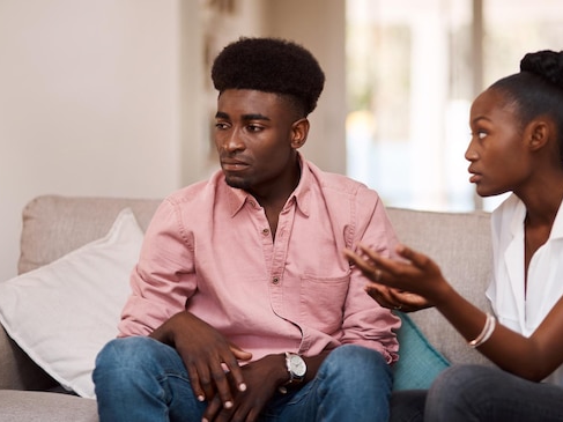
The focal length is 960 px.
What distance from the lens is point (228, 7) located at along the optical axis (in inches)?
204

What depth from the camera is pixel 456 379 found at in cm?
161

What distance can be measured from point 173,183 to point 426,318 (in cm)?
126

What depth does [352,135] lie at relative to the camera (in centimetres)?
636

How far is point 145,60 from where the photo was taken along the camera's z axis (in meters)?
3.28

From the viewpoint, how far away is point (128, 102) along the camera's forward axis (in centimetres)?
329

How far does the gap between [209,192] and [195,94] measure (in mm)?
1341

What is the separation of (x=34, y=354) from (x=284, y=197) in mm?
713

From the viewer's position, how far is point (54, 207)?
8.94 feet

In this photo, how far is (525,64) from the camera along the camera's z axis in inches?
76.9

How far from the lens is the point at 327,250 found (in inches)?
84.2

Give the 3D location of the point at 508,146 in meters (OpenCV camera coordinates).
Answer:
(0.44, -0.13, 1.88)

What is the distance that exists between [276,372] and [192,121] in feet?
5.60

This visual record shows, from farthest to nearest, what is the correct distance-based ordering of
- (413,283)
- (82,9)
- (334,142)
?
(334,142)
(82,9)
(413,283)

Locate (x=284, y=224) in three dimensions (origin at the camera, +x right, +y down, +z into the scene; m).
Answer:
(0.01, 0.03, 2.13)

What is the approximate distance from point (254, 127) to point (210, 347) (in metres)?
0.49

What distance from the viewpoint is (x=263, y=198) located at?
219cm

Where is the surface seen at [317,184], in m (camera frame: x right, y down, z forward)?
(0.08, -0.06, 2.22)

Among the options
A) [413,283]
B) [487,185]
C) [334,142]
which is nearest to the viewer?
[413,283]

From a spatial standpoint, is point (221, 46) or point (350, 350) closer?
point (350, 350)

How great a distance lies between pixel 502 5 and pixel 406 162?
119 cm

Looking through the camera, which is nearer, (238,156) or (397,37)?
(238,156)

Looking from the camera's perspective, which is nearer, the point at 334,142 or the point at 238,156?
the point at 238,156
